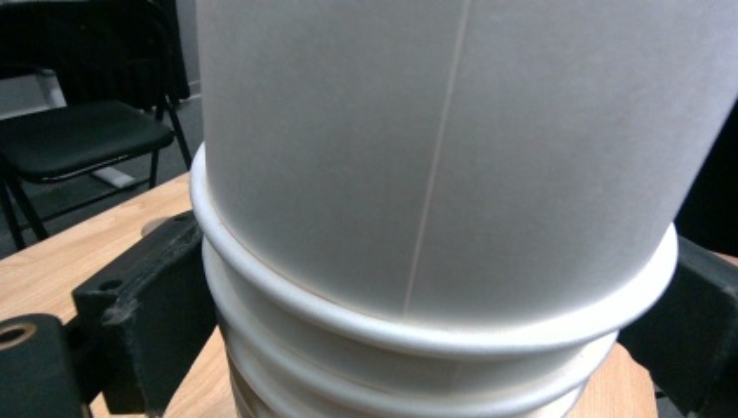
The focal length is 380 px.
Input: Length of the straight line joining point [9, 237] and point [117, 387] (inches)? No need to be exact. Digits only.
Output: 69
Input: what is distance of point [9, 237] to the camera
Use inches. No need to be exact. Digits only.
Output: 52
Input: Estimate the camera's range to point [662, 377]. Use inches. No need to be exact. Digits only.
Output: 3
Input: Give me the depth of point [181, 84]. Use inches. No need to be exact. Digits only.
Output: 89
Input: Tell me how far into the scene point [33, 195] sits, measured from the camera. Use inches. No need to be exact. Digits only.
Output: 58
Input: i need the depth for point [56, 39]
Use inches. No need to be exact. Digits only.
Output: 35
Input: Estimate depth: point [197, 373]. Use inches. No need to be exact. Digits only.
Output: 12
